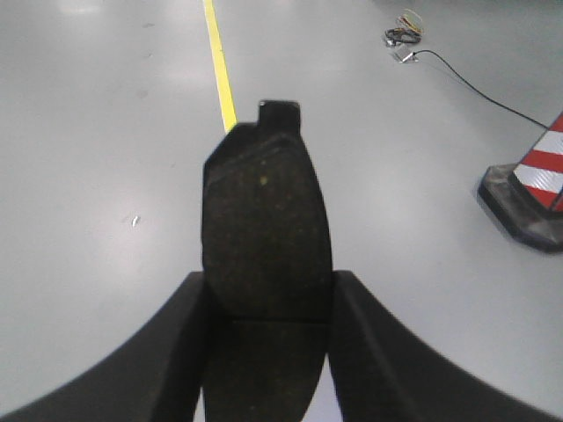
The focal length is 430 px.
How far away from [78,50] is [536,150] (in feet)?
6.752

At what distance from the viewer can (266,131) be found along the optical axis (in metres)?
0.126

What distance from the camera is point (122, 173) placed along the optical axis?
154.7 centimetres

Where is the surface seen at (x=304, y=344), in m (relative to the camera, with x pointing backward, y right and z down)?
(-0.145, 0.012, 0.051)

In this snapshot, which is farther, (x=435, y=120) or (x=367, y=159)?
(x=435, y=120)

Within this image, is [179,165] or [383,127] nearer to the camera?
[179,165]

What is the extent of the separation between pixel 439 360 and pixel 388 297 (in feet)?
4.032

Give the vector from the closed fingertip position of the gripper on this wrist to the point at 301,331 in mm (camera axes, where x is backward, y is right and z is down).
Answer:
(-23, 10, 16)

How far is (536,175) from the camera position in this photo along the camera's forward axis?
1.416 meters

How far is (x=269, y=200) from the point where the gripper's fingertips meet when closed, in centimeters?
2.8

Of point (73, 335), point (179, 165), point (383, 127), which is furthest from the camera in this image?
point (383, 127)

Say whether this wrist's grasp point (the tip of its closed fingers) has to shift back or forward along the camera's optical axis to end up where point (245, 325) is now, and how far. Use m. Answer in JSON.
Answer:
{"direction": "forward", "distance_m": 0.026}

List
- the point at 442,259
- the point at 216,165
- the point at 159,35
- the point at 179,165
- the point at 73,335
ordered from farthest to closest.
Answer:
the point at 159,35, the point at 179,165, the point at 442,259, the point at 73,335, the point at 216,165

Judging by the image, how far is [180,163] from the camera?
1600mm

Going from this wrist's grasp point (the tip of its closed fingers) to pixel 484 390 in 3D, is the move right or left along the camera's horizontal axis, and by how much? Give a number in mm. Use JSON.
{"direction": "right", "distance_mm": 34}

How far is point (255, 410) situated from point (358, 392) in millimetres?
71

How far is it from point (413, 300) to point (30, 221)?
3.902 feet

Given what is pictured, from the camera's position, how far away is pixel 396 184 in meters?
1.583

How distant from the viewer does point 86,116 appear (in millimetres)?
1789

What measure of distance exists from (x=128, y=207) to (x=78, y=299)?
1.137 ft

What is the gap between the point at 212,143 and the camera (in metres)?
1.677

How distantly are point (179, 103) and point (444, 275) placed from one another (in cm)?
125.5

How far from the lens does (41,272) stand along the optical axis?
1.242 m

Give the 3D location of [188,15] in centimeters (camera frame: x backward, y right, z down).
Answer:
(-252.8, -47.3, -102.7)

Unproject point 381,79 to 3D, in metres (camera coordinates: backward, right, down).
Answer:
(-2.113, 0.541, -0.548)

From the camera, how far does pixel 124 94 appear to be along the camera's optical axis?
75.30 inches

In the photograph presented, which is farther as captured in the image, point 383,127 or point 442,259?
point 383,127
